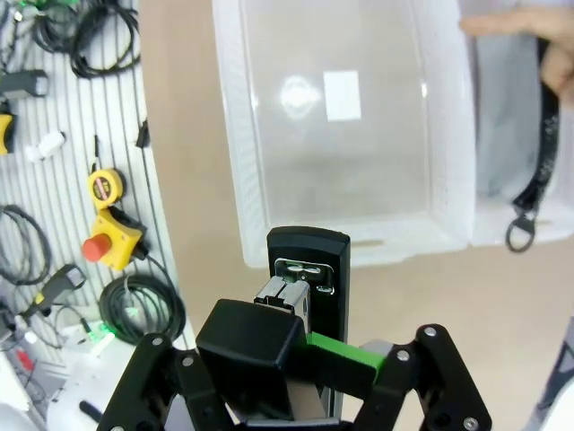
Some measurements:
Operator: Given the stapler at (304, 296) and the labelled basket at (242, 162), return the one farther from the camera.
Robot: the labelled basket
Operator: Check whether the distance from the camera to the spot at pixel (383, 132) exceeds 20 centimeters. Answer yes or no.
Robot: yes
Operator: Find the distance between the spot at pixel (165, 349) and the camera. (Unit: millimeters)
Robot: 112 millimeters
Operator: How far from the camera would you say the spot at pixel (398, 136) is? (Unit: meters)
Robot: 0.326 meters
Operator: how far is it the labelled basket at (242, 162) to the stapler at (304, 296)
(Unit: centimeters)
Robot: 19.4 centimeters
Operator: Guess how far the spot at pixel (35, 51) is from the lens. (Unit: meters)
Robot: 0.426 meters
